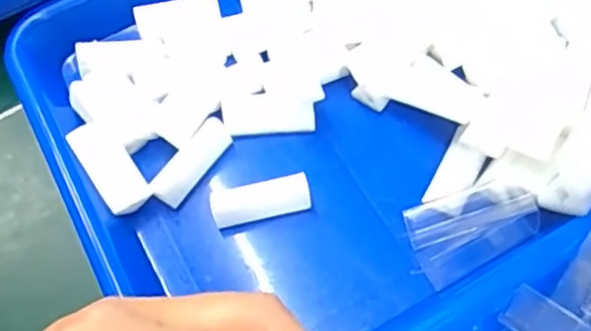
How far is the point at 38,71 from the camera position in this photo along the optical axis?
320mm

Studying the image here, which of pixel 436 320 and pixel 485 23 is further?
pixel 485 23

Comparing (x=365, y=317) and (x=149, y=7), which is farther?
(x=149, y=7)

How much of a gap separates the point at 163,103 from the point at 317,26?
88 mm

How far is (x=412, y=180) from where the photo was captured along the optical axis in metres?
0.298

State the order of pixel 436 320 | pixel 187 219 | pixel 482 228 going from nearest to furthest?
1. pixel 436 320
2. pixel 482 228
3. pixel 187 219

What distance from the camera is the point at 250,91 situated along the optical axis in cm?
30.9

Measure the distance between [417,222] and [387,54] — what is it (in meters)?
0.089

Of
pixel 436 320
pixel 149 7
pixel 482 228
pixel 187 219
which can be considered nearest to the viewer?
pixel 436 320

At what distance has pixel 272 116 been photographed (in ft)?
1.004

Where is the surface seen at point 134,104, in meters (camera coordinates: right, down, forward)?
(-0.080, -0.030, 0.307)

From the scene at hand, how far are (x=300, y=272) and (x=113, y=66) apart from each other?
5.63 inches

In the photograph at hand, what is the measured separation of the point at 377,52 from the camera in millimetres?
308

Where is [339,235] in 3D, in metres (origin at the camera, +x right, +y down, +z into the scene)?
(0.021, 0.033, 0.286)

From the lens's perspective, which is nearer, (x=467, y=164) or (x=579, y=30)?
(x=467, y=164)

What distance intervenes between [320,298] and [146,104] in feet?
0.420

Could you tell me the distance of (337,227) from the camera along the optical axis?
0.288 m

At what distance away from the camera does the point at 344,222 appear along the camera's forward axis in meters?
0.289

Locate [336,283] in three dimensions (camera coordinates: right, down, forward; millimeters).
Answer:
(18, 53, 276)

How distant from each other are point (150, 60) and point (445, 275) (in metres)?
0.180

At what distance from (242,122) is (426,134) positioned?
0.091 meters

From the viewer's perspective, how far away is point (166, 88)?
31.1 cm

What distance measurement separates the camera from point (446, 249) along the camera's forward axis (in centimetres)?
26.7
